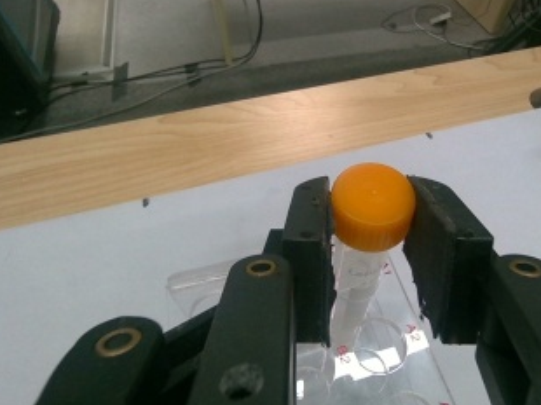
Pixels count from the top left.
**need width of the orange cap at x=372, y=196**
1.8 centimeters

